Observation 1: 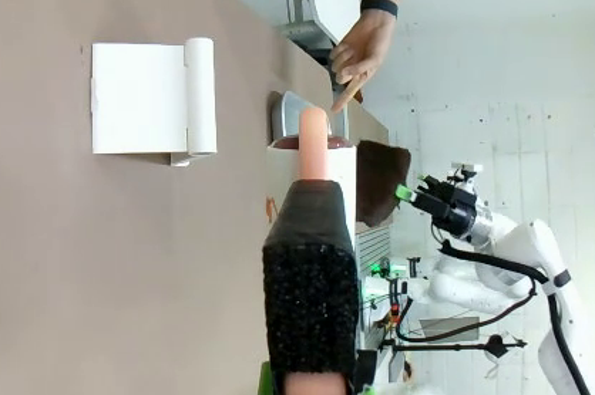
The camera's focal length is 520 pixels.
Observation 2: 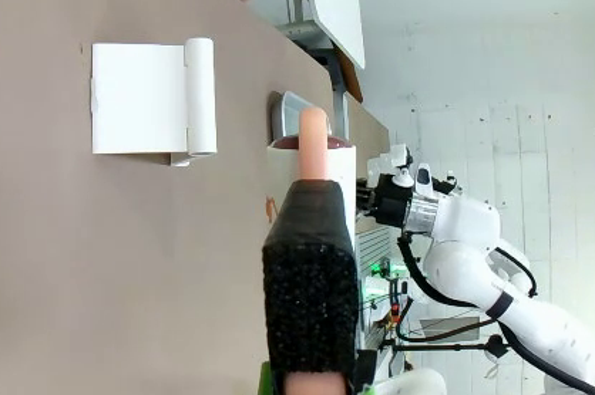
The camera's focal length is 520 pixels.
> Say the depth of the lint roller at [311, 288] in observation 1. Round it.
4 inches
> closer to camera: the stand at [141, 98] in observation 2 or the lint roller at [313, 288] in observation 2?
the lint roller
